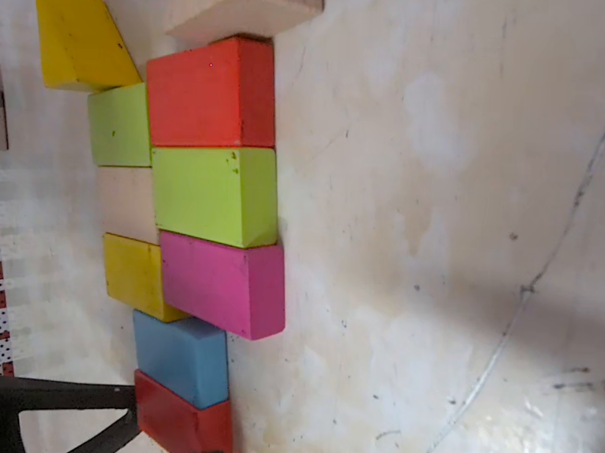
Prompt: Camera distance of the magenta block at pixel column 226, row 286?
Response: Approximately 17 cm

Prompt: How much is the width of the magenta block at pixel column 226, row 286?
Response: Approximately 3 cm

